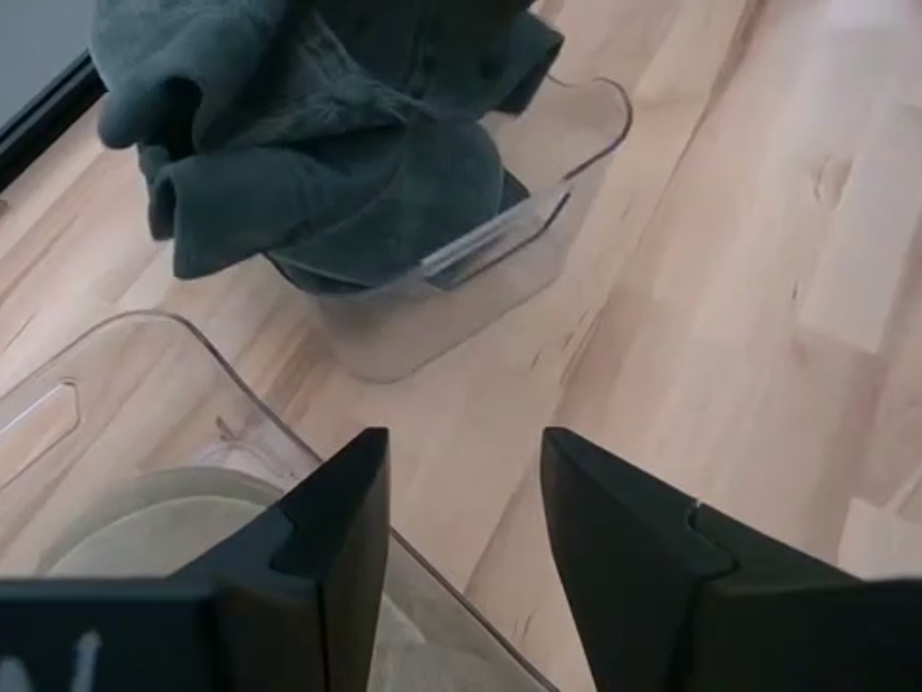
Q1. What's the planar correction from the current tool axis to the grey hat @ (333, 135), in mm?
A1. 42 mm to the left; 52 mm up

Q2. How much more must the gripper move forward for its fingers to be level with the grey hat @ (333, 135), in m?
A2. 0.164 m

